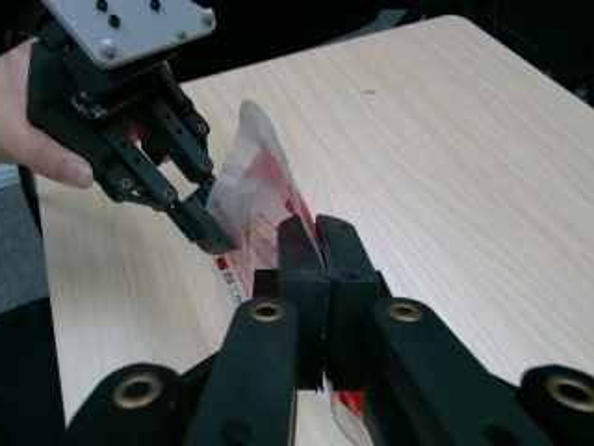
Q: Camera distance of the spot at pixel (505,335) in inches?
A: ~12.4 inches
Q: I want to know how far the spot at pixel (455,313) is from the camera. Use inches.
A: ~12.8 inches
Q: Estimate how far from the lens the spot at pixel (67,23) is. Use inches.
A: ~6.1 inches
Q: From where this photo was taken, how far away is the spot at pixel (283,47) in inches?
A: ~54.9 inches
Q: Find the distance between the spot at pixel (357,210) and the camera. Use inches.
A: ~15.0 inches
Q: Distance of the spot at pixel (333,65) from the lens in inches?
A: ~20.2 inches
Q: distance from camera to the spot at pixel (67,389) in inches?
A: ~11.0 inches
Q: Estimate the real-world distance between the spot at pixel (505,335) and the spot at pixel (283,47). Use inches.
A: ~51.2 inches
